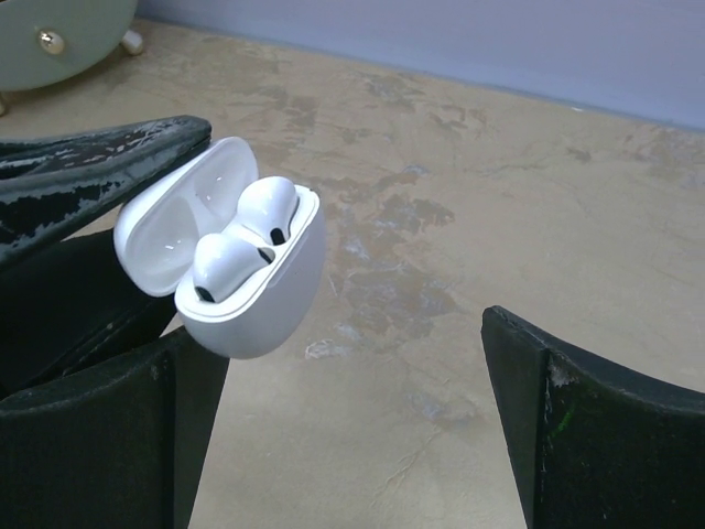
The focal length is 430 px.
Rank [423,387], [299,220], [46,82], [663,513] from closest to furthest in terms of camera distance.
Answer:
[663,513] < [299,220] < [423,387] < [46,82]

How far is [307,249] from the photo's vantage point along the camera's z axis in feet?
0.362

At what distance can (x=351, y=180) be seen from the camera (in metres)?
0.389

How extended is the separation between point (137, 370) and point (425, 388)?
0.229 m

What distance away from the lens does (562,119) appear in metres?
0.435

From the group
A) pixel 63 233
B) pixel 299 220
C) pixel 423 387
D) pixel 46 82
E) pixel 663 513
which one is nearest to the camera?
pixel 663 513

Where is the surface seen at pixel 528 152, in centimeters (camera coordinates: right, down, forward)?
(16.0, -11.2, 41.0)

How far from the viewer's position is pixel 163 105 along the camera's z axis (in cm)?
44.0

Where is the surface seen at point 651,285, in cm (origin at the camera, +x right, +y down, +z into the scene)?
(22.8, 1.2, 33.5)

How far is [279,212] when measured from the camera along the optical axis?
106 mm

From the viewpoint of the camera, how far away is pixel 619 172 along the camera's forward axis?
0.398 meters

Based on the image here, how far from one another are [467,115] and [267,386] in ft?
1.069

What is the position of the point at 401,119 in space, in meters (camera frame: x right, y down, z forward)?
(0.042, -0.151, 0.433)

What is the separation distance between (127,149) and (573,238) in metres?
0.348

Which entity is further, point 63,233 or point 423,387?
point 423,387

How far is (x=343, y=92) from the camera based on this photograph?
0.454 metres

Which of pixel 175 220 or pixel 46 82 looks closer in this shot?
pixel 175 220

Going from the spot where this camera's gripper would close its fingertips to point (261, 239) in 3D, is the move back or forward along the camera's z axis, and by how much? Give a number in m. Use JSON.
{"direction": "back", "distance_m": 0.046}

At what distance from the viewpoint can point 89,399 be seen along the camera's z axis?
2.86 inches

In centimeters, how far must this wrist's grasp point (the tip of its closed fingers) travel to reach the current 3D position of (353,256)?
19.8

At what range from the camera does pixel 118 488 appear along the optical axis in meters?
0.080

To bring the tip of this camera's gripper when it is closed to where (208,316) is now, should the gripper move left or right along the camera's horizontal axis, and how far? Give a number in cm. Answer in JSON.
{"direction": "left", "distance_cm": 3.1}

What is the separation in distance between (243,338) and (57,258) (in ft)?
0.162

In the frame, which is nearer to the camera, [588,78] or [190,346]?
[190,346]

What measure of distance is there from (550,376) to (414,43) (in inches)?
18.49

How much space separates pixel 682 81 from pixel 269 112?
40.9 cm

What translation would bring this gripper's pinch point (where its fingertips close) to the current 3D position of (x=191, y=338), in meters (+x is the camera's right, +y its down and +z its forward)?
(-0.043, 0.002, -0.036)
